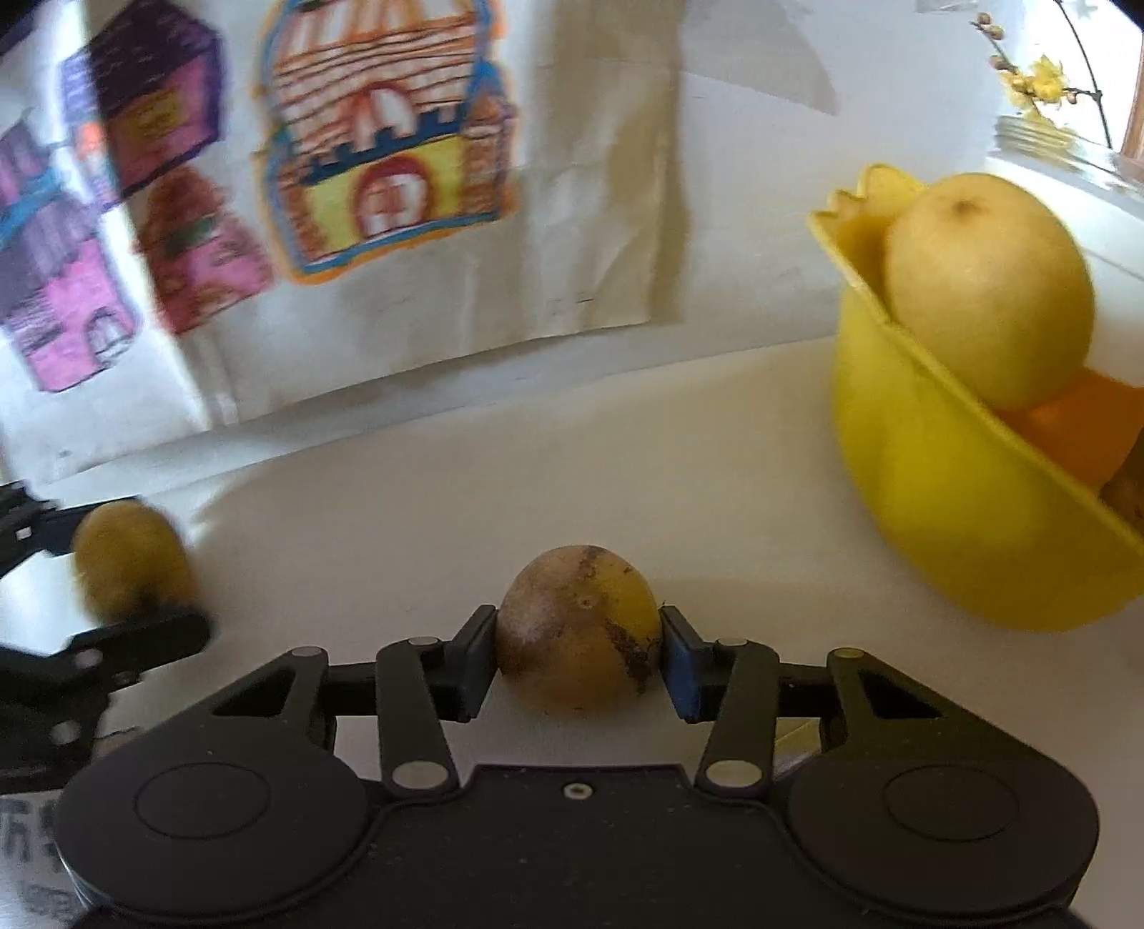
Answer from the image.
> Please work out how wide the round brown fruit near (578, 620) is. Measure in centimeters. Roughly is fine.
The real-world width of the round brown fruit near (578, 620) is close to 4 cm.
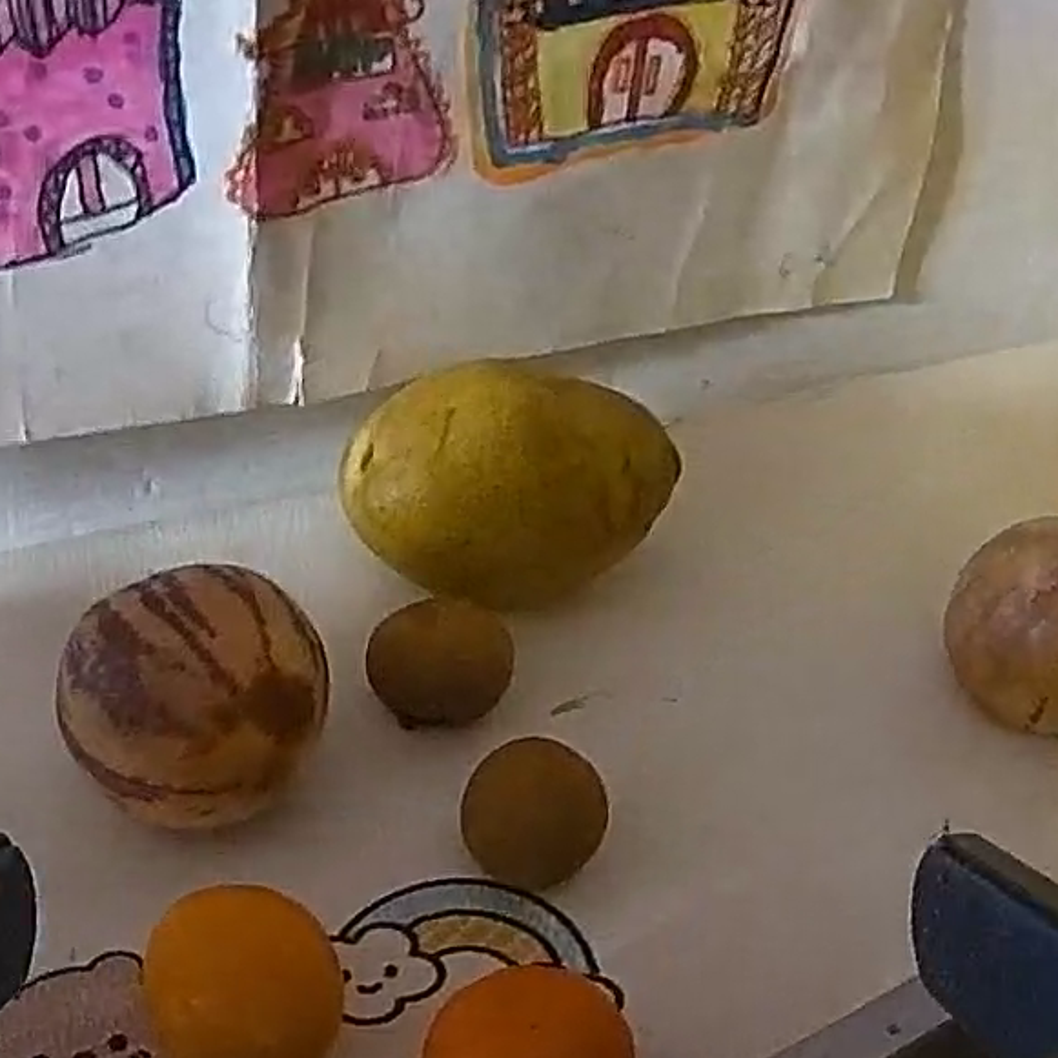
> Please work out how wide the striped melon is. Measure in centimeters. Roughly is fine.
The real-world width of the striped melon is close to 5 cm.
